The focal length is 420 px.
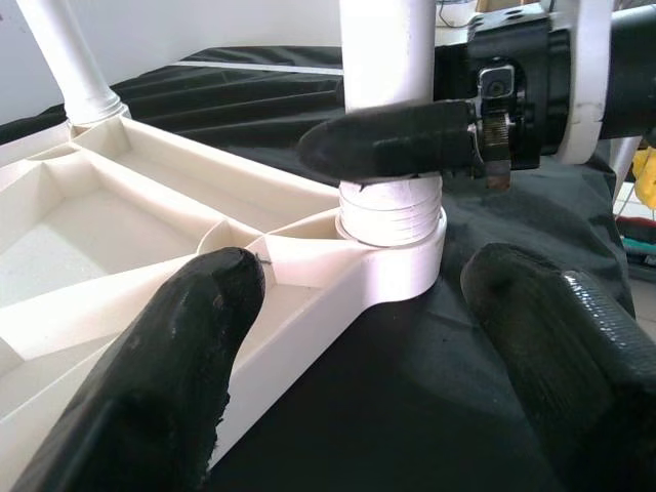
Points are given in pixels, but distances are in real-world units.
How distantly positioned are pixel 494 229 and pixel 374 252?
0.108 metres

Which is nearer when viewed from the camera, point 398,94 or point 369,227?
point 398,94

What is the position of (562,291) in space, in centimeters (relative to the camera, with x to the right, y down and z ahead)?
(4.0, 0.7, 7.0)

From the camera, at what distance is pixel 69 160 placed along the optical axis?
0.339 m

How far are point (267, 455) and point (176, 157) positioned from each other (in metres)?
0.260

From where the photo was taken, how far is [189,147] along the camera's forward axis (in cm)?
32.8

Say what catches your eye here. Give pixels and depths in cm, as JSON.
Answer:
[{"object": "socket", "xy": [395, 269], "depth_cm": 21.3}]

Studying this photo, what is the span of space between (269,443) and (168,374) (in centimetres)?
12.9

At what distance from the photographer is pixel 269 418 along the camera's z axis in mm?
183

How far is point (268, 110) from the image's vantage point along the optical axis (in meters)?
0.492

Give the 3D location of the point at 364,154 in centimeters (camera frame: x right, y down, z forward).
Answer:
(1.3, -3.7, 16.1)

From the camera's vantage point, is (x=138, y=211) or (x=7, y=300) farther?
(x=138, y=211)

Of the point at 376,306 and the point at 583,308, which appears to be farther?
the point at 376,306

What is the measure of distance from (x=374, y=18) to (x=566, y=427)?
0.466 feet

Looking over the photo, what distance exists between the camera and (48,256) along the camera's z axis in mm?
276

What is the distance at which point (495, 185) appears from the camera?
0.162 metres

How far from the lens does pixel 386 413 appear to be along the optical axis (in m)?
0.176

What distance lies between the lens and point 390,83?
16.0 centimetres
